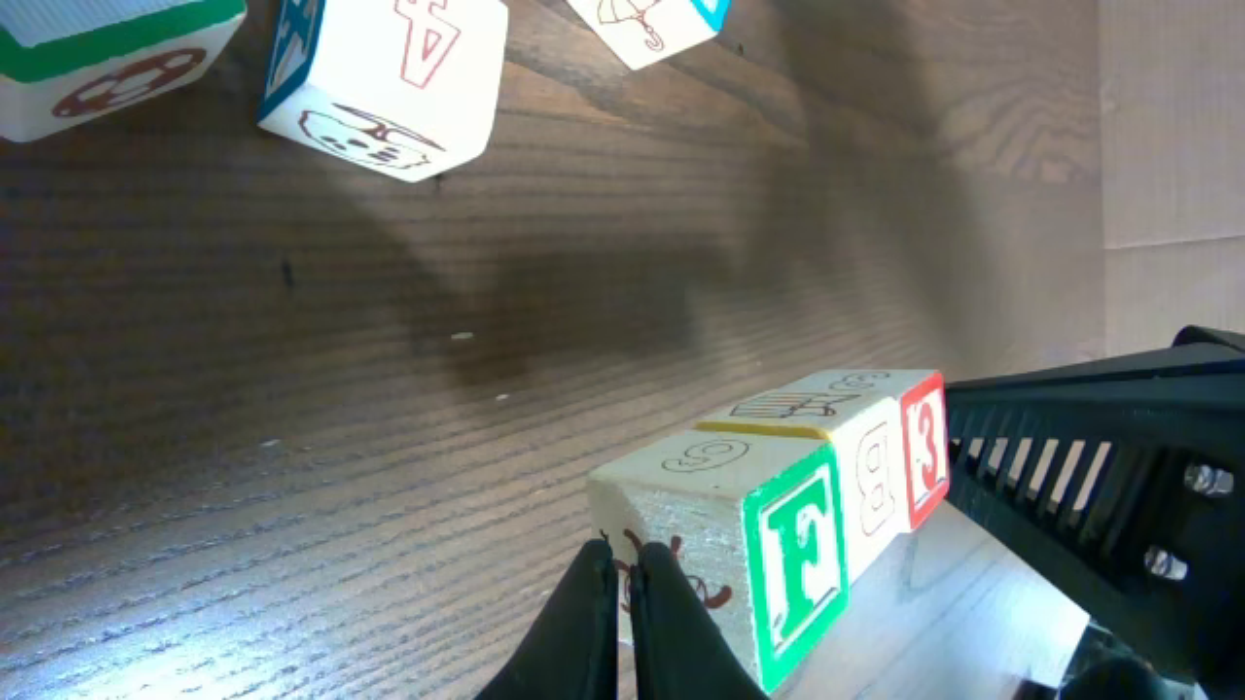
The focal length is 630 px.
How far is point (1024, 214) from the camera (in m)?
0.473
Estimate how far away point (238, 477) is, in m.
0.112
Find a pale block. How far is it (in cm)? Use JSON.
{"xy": [382, 84], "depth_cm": 9.8}
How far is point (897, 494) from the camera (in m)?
0.122
